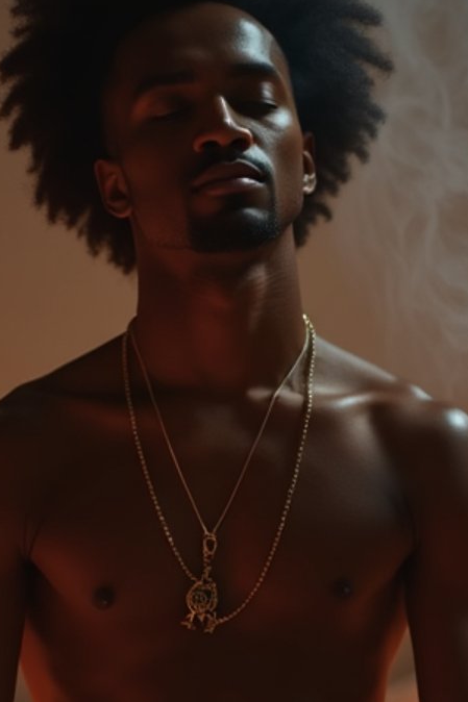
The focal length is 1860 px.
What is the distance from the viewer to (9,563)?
2.06m

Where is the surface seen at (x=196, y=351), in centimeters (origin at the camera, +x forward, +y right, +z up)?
(221, -4, 0)

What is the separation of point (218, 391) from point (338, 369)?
0.52 feet

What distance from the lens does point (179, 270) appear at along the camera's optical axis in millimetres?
2203

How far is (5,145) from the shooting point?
363cm

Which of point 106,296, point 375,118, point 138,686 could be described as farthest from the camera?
point 106,296

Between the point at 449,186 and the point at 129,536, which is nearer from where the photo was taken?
the point at 129,536

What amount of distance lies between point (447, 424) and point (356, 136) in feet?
1.60

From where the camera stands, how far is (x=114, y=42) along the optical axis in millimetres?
2319

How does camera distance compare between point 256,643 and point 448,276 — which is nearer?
point 256,643

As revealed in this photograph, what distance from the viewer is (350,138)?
248 centimetres

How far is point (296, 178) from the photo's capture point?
221cm

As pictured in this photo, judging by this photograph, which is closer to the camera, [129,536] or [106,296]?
[129,536]

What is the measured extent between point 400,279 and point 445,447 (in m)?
1.97

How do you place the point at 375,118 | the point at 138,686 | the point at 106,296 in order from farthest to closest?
the point at 106,296, the point at 375,118, the point at 138,686

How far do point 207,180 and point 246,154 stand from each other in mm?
54

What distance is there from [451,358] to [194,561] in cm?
211

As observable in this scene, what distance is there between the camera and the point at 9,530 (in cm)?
206

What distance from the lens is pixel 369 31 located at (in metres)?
3.90

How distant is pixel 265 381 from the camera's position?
2.22 meters

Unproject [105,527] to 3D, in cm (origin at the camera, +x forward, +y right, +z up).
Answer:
(207, -14, -20)

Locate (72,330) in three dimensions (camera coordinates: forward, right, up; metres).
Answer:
(3.75, -0.32, 0.04)

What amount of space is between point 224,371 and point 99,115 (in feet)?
1.31
